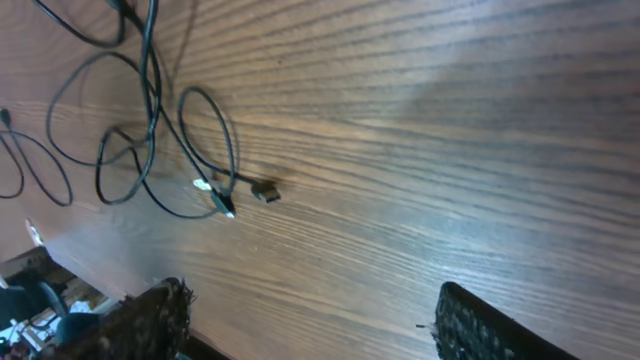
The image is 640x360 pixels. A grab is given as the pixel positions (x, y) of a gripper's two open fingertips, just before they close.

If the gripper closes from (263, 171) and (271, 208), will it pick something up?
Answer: Yes

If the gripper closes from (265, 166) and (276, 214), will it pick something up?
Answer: Yes

